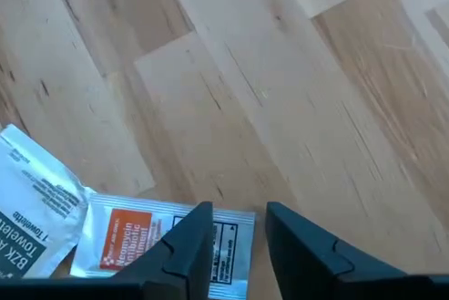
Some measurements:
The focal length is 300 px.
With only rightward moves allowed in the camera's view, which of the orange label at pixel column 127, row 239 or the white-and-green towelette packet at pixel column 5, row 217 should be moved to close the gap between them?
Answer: the white-and-green towelette packet
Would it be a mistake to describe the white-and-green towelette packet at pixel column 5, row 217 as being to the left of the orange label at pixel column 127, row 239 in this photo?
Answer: no
